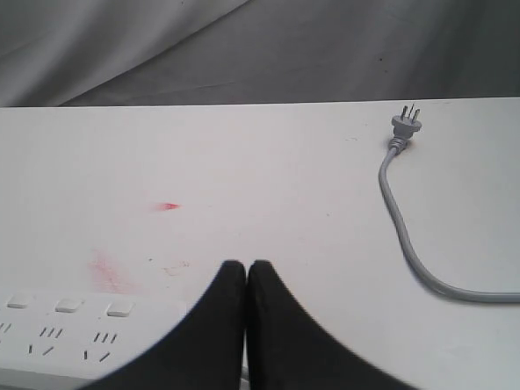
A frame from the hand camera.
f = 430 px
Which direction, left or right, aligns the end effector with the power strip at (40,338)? left
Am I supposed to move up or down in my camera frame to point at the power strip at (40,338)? down
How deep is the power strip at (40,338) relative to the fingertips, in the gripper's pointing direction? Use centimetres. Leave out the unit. 15.3
